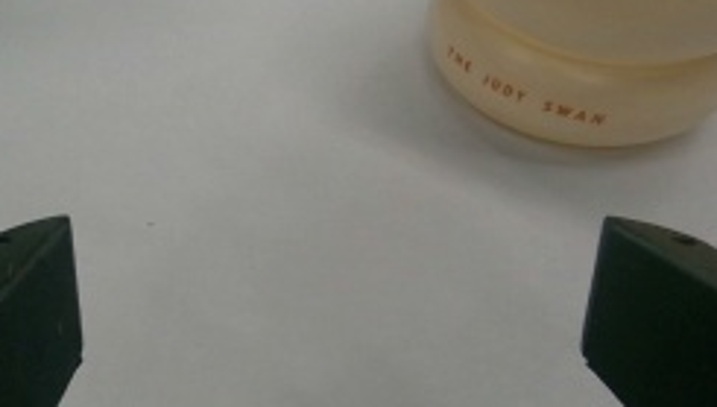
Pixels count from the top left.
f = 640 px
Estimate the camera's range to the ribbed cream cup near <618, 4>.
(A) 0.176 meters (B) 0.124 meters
A
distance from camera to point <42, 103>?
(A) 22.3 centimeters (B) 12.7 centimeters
A
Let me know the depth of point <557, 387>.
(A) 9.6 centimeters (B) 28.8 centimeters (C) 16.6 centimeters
C
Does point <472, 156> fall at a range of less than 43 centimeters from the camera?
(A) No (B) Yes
B
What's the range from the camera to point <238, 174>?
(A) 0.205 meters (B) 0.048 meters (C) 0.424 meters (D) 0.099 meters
A
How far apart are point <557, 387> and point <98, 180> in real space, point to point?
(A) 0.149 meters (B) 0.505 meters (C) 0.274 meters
A
